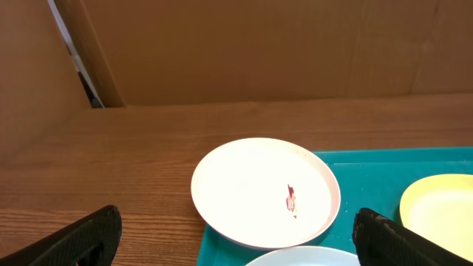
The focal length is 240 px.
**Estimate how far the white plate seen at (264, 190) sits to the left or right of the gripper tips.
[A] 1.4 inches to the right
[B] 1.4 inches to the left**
A

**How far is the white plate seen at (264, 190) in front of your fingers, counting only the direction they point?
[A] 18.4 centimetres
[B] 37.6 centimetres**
A

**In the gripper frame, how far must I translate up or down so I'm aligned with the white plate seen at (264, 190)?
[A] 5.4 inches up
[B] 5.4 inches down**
B

